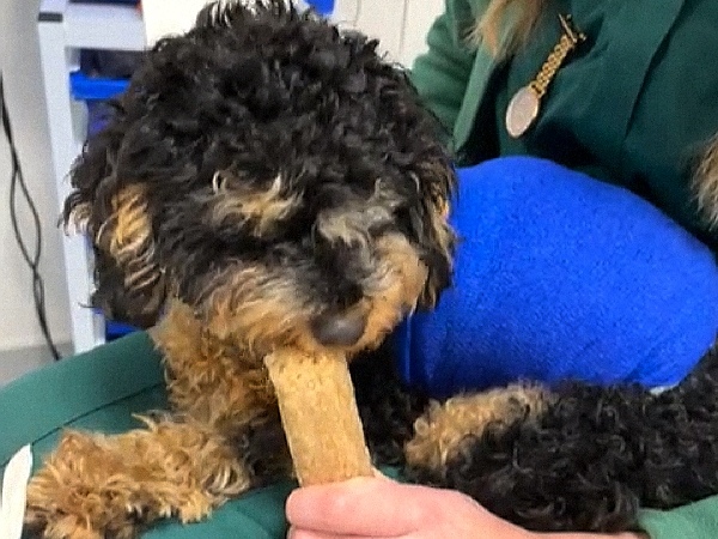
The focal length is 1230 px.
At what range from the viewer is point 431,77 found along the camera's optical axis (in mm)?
1328

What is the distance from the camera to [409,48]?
6.71 feet

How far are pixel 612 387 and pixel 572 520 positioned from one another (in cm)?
11

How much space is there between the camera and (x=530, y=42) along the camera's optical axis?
1121 mm

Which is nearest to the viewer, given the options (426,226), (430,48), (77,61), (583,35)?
(426,226)

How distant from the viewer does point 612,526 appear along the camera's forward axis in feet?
2.77

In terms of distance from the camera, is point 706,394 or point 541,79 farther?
point 541,79

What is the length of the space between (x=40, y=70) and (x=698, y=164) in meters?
1.27

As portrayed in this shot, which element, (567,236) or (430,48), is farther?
(430,48)

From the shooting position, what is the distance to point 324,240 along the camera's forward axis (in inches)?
30.1

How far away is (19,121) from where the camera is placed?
1962 mm

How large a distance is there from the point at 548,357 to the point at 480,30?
40cm

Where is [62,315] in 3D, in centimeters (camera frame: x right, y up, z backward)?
(-52, -8, -215)

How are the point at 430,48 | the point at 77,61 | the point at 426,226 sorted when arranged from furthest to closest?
the point at 77,61, the point at 430,48, the point at 426,226

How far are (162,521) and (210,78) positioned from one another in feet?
1.10

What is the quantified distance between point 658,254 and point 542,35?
29 cm

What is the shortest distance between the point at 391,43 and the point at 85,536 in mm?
1319

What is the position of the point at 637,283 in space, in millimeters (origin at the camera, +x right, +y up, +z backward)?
(204, -10, -900)

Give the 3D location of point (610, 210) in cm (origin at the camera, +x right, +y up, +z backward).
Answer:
(19, 4, -92)

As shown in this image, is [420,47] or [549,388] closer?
[549,388]

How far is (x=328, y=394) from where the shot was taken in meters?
0.79

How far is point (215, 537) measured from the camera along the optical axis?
888mm

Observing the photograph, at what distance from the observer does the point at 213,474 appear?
3.08 feet
